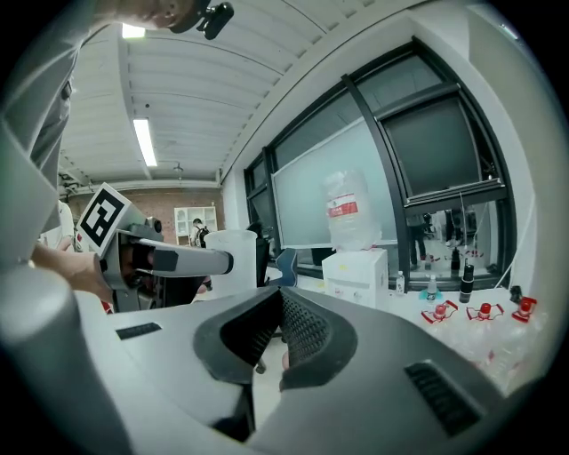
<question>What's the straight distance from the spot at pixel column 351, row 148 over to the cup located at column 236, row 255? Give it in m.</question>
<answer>I get 1.501 meters.</answer>
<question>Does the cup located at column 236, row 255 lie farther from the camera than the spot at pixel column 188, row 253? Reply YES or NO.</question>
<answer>YES.</answer>
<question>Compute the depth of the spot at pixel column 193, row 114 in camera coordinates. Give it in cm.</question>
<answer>It's about 138.6 centimeters away.</answer>
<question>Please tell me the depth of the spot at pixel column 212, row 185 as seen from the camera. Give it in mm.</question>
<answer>Roughly 3271 millimeters.</answer>
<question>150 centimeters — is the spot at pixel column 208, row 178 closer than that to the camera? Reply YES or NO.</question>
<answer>NO.</answer>
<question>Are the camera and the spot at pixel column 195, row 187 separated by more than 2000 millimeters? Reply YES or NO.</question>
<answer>YES.</answer>
